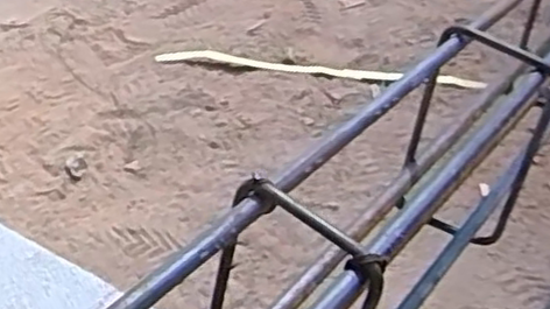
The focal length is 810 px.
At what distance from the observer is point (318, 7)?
45.46 inches

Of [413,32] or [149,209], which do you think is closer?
[149,209]

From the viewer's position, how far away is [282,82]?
1.002 metres

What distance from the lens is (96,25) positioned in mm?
1066

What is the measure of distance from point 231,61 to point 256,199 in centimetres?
70.7

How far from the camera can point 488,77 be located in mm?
1062

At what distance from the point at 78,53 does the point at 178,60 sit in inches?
4.99

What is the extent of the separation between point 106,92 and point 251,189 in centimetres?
65.7

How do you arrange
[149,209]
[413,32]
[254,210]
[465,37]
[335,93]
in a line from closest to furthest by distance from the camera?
1. [254,210]
2. [465,37]
3. [149,209]
4. [335,93]
5. [413,32]

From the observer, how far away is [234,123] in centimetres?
92.1

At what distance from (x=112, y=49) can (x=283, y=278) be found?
431 millimetres

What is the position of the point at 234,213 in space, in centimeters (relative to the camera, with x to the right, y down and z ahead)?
(-1.6, 2.4, 32.2)

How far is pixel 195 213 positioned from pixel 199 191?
0.097 ft

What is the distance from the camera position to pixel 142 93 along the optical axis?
0.963 m

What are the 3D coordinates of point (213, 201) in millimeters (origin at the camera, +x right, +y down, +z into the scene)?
(-63, 48, 829)

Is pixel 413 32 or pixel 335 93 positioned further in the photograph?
pixel 413 32

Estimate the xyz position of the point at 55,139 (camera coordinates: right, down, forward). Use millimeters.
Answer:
(-241, -17, 879)

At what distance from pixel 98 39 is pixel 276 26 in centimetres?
24.3

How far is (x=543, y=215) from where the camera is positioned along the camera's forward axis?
85.9cm

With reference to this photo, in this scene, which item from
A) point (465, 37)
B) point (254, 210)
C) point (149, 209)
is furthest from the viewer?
point (149, 209)

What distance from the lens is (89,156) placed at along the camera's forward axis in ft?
2.836

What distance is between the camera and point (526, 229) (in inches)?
32.97
